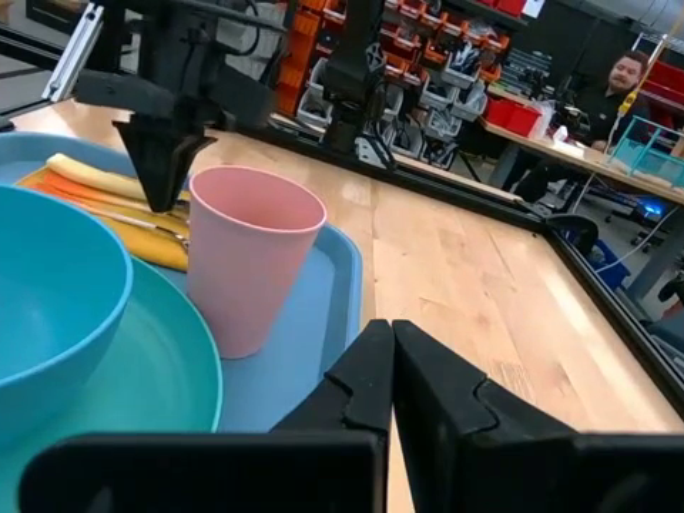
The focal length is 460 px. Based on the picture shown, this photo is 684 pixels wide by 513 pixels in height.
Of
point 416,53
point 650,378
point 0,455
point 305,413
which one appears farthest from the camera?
point 416,53

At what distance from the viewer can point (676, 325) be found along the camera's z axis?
163.8cm

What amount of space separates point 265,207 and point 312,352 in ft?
0.369

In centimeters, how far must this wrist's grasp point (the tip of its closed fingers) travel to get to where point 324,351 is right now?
23.8

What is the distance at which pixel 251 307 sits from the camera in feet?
0.926

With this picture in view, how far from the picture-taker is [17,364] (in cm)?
23.9

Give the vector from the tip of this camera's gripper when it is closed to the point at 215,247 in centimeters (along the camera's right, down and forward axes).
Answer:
(-8.2, -2.4, 15.0)

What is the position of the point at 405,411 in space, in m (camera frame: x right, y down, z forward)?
(0.012, 0.028, 0.084)

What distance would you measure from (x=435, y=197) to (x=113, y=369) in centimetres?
57.3

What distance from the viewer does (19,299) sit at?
26.0 cm

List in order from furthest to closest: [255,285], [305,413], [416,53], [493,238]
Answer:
1. [416,53]
2. [493,238]
3. [255,285]
4. [305,413]

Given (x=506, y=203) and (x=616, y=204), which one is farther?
(x=616, y=204)

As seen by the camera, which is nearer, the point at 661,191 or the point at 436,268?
the point at 436,268

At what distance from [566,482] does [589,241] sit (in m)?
0.825

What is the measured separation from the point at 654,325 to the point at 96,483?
197.8 centimetres

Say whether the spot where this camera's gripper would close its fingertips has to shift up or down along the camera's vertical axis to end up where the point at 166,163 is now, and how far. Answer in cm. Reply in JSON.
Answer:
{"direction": "up", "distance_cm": 9.1}

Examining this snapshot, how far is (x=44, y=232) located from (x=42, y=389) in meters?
0.117

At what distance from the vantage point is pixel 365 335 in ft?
0.309

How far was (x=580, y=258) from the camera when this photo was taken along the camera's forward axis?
67.3cm

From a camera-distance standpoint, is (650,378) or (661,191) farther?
(661,191)

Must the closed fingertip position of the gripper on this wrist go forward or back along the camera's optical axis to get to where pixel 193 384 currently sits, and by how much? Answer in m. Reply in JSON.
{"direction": "forward", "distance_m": 0.152}

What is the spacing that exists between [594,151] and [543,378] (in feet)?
7.789

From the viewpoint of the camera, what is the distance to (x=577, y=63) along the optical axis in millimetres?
3662

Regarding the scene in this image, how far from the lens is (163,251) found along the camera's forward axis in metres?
0.354

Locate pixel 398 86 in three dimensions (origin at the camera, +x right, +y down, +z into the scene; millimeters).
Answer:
(256, -775, 2094)

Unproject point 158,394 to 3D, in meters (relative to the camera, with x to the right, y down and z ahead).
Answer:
(-0.101, 0.076, 0.253)

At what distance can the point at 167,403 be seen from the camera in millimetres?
250
